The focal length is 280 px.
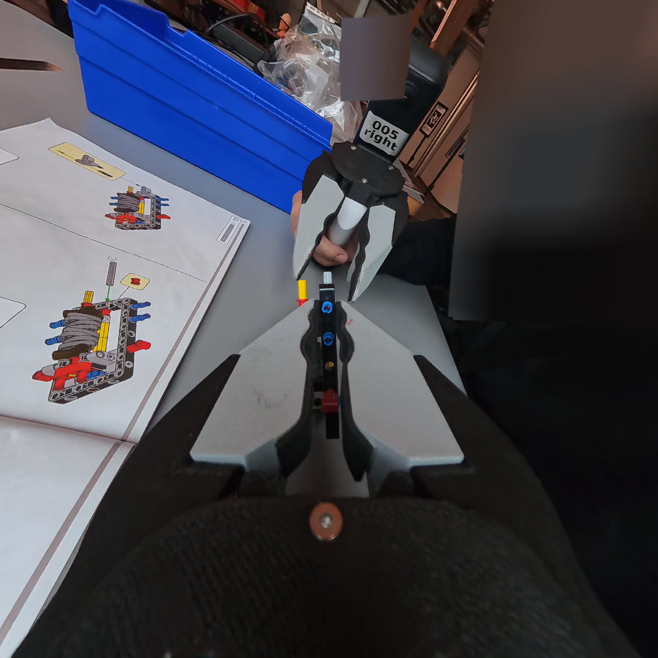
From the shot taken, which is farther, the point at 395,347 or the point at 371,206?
the point at 371,206

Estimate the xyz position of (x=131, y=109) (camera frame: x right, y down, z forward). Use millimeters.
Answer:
(-224, -250, 314)

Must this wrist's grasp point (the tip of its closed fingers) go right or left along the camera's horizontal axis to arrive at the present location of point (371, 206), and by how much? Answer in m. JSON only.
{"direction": "right", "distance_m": 0.040}

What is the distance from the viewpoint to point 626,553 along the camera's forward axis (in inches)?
7.34

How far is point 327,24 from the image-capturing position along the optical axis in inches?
20.86

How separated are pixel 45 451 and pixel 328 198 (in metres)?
0.23

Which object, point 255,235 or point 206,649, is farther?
point 255,235

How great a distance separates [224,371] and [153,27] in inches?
22.02

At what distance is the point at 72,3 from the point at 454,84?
6.08 meters

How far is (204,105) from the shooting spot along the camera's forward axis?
0.31 metres

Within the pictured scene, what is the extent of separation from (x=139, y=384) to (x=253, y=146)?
311 mm

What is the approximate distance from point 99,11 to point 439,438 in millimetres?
446

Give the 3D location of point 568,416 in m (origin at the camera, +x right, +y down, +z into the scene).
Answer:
(0.200, 0.073, 0.230)

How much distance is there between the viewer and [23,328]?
139 millimetres

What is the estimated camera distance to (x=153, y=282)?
19.7cm

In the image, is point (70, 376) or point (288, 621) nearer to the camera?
point (288, 621)

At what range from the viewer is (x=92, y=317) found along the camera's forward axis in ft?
0.52

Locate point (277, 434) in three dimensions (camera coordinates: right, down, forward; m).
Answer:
(-0.013, 0.026, 0.069)

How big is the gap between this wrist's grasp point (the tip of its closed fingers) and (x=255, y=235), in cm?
20.3

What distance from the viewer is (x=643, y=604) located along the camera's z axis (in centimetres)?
17.9

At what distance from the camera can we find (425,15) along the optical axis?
4.16m

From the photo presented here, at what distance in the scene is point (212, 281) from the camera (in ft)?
0.74

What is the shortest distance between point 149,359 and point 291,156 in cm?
29.7

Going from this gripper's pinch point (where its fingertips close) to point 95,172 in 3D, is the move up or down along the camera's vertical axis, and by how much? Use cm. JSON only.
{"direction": "up", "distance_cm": 12.3}

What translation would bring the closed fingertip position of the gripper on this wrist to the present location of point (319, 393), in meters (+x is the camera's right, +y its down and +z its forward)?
(-0.006, 0.056, 0.023)

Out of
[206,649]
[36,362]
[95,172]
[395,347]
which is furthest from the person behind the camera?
[95,172]

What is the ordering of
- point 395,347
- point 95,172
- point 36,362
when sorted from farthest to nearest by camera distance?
point 95,172
point 36,362
point 395,347
